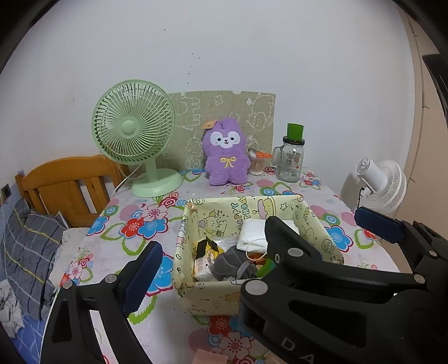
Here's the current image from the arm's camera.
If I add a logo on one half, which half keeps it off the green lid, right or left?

left

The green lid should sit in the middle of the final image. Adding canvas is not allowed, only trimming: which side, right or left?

left

